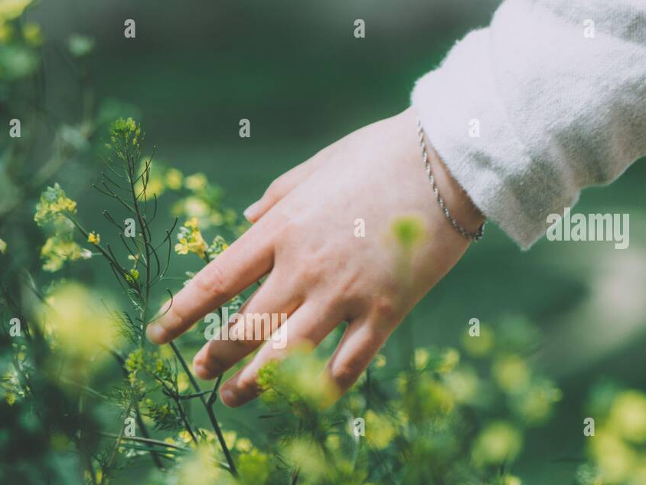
What is the longest dimension of the silver bracelet at (440, 196)? (Unit: centimeters) Don't use digits.
Answer: Six centimetres.
Please tell me the depth of the silver bracelet at (440, 196) as seen from the camera. (Unit: centimeters) Don't use digits.
Answer: Fifty-eight centimetres.
